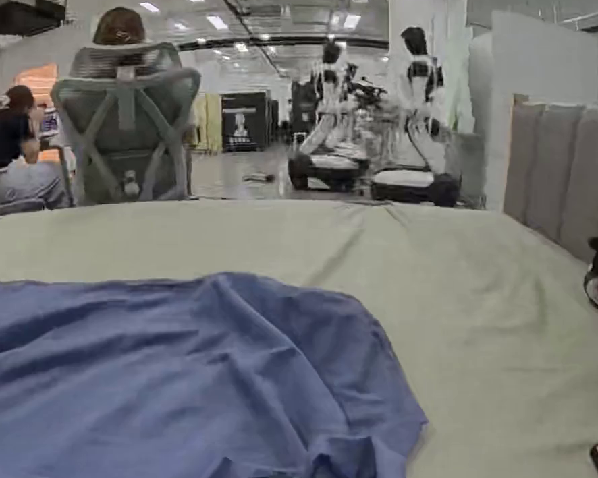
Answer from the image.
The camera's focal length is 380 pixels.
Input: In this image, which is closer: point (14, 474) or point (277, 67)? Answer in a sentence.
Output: Comparing how far point (14, 474) and point (277, 67) are from the camera, the nearer is point (14, 474).
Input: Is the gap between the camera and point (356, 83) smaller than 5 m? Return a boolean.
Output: true
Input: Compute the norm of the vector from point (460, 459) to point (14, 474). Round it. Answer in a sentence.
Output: The distance from point (460, 459) to point (14, 474) is 0.35 m.
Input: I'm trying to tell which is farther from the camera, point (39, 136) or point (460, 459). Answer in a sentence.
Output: Depth comparison of point (39, 136) and point (460, 459): the farther is point (39, 136).
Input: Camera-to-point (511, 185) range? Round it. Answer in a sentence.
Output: Along the camera's viewing axis, point (511, 185) is 1.04 m out.
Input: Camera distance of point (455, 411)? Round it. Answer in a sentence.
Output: From where the picture was taken, point (455, 411) is about 0.30 m away.
